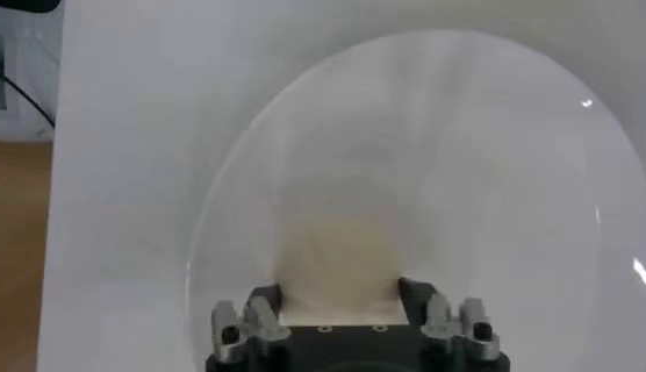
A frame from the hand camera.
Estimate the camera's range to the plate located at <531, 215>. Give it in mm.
259 mm
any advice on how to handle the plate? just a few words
grip the rim gently, keep it level
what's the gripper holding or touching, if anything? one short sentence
it seems to have a blurry beige thing between its fingers.
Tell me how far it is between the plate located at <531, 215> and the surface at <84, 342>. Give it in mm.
293 mm
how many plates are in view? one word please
one
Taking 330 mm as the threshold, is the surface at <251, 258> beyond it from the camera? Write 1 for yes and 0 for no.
0
